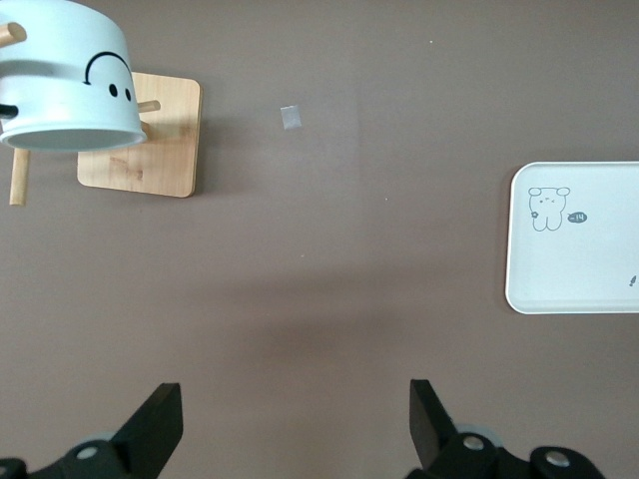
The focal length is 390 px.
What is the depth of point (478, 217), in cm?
55.3
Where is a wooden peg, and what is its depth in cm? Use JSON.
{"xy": [21, 155], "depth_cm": 30.9}
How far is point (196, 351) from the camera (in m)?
0.578
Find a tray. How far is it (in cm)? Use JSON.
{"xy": [573, 232], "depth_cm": 55.5}
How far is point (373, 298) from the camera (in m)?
0.568
